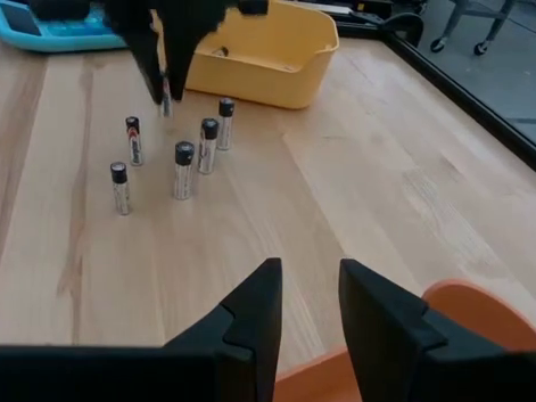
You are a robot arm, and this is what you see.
how far forward must the claw go to be level with the orange tray @ (486,325)
Answer in centimetres.
Still 5.2 cm.

Compared with the jaws, is the orange tray @ (486,325) on the left or the right?
Confirmed: right.

Please report the up or down distance, in the wrist camera image, between the gripper's pointing line and the orange tray @ (486,325). Answer in centimetres.
Should be 6.2 cm down.

